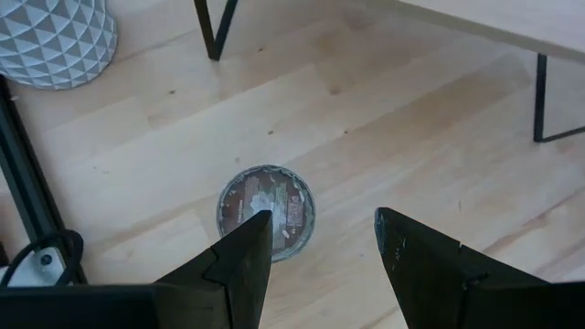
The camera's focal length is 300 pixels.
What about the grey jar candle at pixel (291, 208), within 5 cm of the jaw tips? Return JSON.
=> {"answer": false}
